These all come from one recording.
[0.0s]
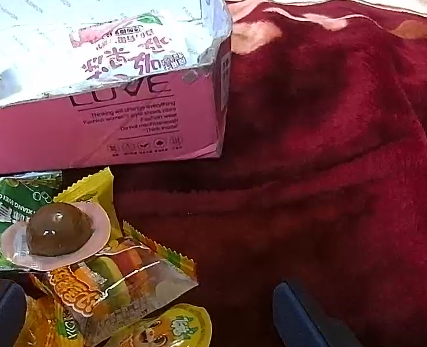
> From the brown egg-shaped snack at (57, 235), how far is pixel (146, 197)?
Approx. 2.0 inches
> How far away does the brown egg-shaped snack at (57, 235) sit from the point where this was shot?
Approx. 5.1 inches
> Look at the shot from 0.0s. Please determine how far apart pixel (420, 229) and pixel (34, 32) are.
Approx. 12.6 inches
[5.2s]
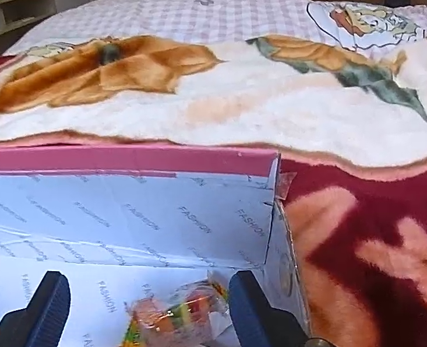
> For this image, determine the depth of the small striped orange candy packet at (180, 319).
Approx. 5.7 inches
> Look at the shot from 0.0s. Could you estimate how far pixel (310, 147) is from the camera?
Approx. 7.0 inches
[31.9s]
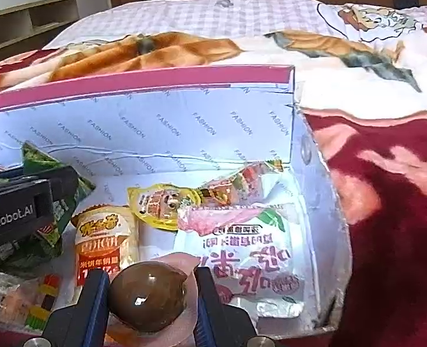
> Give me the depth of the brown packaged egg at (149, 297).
Approx. 4.2 inches
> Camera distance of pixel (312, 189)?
Approx. 8.4 inches
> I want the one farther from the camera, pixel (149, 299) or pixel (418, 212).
Pixel (418, 212)
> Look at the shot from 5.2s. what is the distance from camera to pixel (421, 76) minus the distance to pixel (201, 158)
Approx. 13.6 inches
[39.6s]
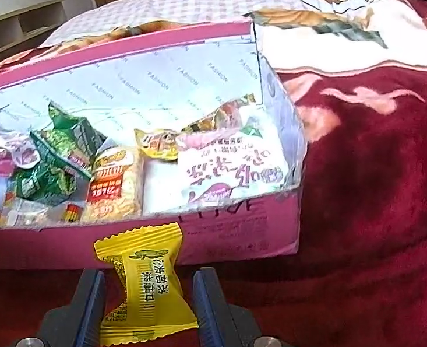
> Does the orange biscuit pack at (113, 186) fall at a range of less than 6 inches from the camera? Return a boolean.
False
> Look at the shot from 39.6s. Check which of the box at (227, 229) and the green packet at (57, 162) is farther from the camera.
The green packet
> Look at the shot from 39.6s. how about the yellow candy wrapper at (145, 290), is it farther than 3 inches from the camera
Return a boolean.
True
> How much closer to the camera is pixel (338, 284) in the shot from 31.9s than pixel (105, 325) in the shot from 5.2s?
1.4 inches
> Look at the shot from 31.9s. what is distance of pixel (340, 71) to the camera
Approx. 20.2 inches
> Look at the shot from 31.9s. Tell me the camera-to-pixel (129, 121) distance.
Approx. 10.1 inches
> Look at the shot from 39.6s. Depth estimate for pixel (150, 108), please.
Approx. 12.9 inches
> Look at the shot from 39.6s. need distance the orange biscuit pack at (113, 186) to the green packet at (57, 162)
Approx. 1.8 inches
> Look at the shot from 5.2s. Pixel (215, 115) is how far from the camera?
Approx. 15.3 inches
